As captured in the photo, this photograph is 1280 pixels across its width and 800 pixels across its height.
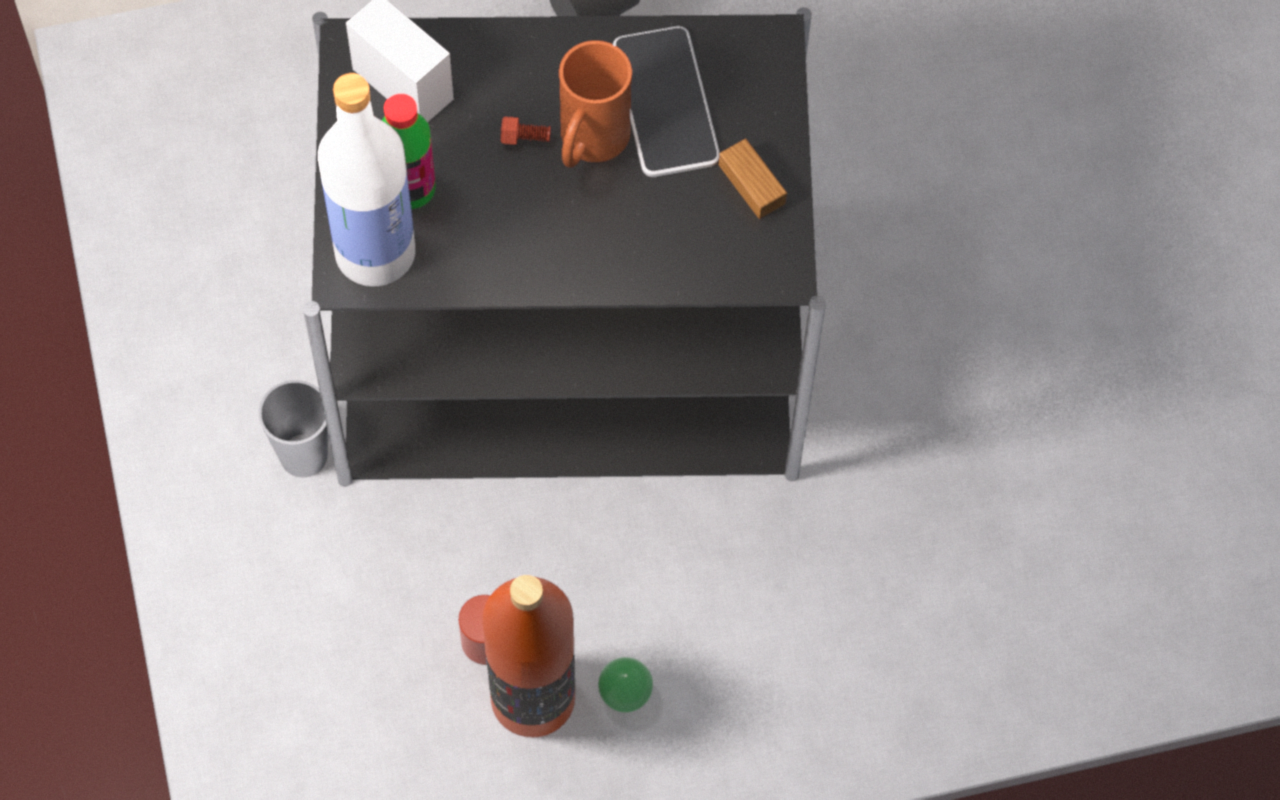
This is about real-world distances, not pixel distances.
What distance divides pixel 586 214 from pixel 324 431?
16.68 inches

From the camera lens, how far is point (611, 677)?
3.032 m

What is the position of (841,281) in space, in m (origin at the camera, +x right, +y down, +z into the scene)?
(0.222, -0.131, 3.281)

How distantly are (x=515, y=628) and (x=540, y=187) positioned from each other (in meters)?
0.422

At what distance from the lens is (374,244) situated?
2.733 m

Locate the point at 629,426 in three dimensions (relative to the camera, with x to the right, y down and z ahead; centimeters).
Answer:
(-1.1, 2.8, 320.0)

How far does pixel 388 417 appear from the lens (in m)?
3.201

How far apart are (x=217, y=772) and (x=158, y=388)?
44.0 cm

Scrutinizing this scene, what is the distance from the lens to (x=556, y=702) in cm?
298.3

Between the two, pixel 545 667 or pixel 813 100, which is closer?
pixel 545 667

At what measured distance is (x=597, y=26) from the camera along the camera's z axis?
2.931 m

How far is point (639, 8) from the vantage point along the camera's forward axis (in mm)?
3424

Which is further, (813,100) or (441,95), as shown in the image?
(813,100)

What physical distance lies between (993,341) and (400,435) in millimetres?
654

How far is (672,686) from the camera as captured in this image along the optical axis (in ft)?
10.119

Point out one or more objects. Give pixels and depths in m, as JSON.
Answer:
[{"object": "ball", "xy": [625, 684], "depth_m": 3.026}, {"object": "block", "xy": [752, 178], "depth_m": 2.835}]

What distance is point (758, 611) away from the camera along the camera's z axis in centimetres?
312.0

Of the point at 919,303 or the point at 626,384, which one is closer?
the point at 626,384
